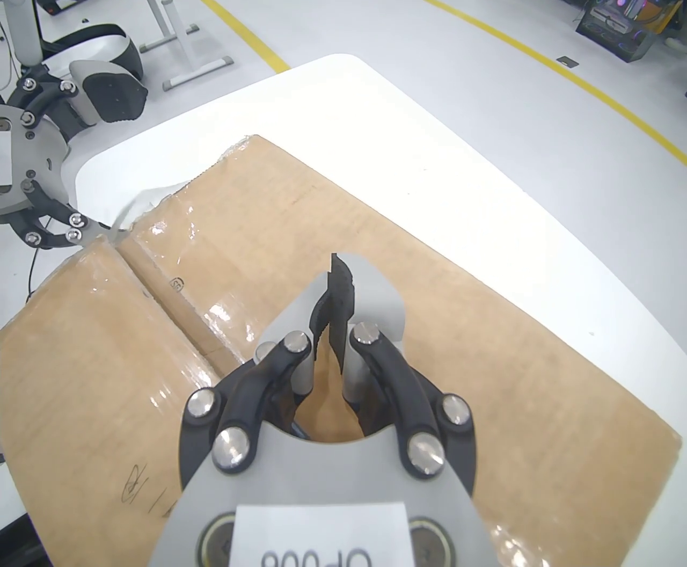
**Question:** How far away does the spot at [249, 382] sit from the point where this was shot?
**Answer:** About 7.2 cm from the camera.

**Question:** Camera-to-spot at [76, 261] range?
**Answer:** Looks like 15.2 cm.

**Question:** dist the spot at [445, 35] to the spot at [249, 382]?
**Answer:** Estimated: 237.0 cm.

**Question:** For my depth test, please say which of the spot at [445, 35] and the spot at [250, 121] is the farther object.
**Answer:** The spot at [445, 35], it's more distant.

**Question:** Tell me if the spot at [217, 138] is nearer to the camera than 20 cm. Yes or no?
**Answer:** No

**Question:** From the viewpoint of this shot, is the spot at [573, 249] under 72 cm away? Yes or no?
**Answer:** Yes

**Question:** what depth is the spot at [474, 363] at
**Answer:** I'd estimate 11.9 cm.

